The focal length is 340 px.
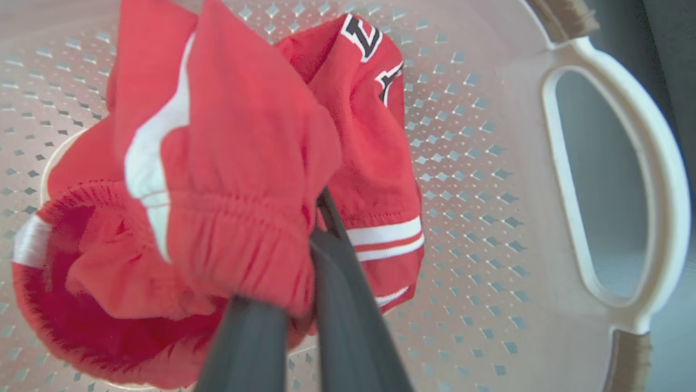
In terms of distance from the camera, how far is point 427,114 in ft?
0.68

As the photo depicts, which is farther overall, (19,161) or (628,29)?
(628,29)

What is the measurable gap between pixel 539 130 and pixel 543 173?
0.065 ft

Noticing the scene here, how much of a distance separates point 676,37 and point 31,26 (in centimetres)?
42.3

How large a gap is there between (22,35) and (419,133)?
0.20 meters

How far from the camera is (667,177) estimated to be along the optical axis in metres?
0.12

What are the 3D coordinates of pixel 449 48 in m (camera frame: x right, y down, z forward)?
(0.050, -0.073, 0.167)

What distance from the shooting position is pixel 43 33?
11.1 cm

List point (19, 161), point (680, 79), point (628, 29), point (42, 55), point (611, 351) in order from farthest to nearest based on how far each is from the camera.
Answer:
point (628, 29) > point (680, 79) > point (19, 161) > point (611, 351) > point (42, 55)

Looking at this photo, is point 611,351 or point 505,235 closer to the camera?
point 611,351

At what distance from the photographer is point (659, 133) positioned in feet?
0.39

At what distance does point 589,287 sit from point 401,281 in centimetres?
7.6

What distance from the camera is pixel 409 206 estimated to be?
156mm

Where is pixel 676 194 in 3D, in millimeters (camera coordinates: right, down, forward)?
(107, -1, 118)

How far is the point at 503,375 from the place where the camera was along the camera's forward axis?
0.18 metres

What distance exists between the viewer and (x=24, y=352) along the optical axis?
169mm

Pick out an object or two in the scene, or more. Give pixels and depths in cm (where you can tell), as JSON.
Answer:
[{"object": "lettered jersey", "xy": [377, 159], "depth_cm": 14.7}, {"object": "plain red garment", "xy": [241, 133]}]

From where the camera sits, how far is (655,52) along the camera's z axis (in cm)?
33.9
